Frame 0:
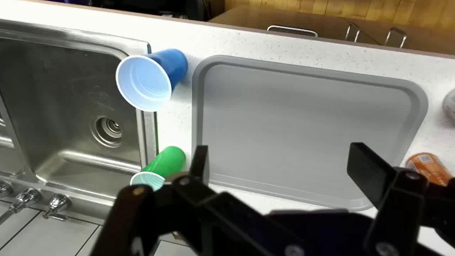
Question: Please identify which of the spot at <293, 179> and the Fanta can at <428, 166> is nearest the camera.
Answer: Fanta can at <428, 166>

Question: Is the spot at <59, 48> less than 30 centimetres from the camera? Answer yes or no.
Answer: no

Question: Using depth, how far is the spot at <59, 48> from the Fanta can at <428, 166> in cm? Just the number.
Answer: 82.7

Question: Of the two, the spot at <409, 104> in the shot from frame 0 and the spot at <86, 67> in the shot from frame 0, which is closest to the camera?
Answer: spot at <409, 104> in the shot from frame 0

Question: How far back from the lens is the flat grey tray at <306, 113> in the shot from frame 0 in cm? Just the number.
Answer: 49.8

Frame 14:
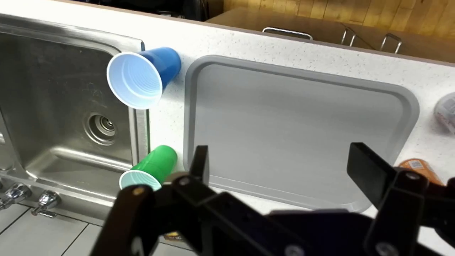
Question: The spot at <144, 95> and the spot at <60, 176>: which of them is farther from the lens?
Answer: spot at <60, 176>

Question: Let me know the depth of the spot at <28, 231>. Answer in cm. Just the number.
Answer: 76.1

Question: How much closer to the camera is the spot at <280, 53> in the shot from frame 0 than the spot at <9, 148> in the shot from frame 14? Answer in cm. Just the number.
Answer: 28.4

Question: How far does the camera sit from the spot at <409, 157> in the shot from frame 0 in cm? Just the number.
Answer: 50.1

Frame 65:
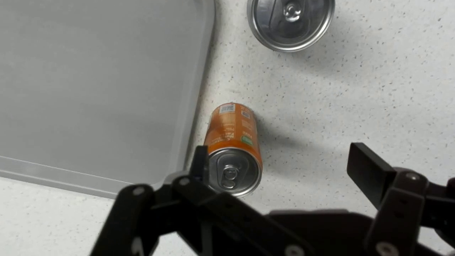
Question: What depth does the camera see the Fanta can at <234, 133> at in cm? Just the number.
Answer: 23.5

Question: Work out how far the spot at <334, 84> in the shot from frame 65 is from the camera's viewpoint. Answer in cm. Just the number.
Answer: 29.5

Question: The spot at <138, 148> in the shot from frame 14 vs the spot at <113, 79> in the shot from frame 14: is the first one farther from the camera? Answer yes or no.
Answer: yes

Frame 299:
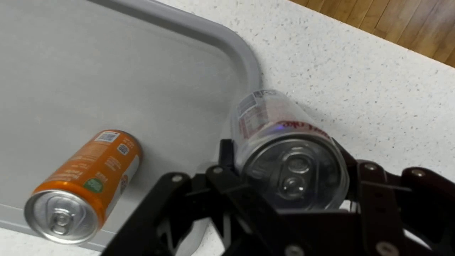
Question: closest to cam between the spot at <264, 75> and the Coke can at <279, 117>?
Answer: Coke can at <279, 117>

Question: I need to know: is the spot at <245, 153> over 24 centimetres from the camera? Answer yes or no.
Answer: no

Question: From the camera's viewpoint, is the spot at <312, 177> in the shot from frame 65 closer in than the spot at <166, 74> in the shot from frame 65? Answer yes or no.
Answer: no

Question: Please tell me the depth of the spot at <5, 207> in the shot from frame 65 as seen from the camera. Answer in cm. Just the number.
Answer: 38.2

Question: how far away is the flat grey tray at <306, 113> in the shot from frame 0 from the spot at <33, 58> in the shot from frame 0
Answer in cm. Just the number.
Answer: 68.7

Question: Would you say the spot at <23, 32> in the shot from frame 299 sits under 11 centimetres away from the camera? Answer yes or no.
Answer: no

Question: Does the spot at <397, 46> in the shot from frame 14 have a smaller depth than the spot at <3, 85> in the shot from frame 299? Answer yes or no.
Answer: no

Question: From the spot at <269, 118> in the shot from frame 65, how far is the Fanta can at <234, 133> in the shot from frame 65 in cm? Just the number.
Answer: 9.2

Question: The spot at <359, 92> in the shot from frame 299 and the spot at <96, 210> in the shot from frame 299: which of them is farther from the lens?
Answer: spot at <359, 92> in the shot from frame 299

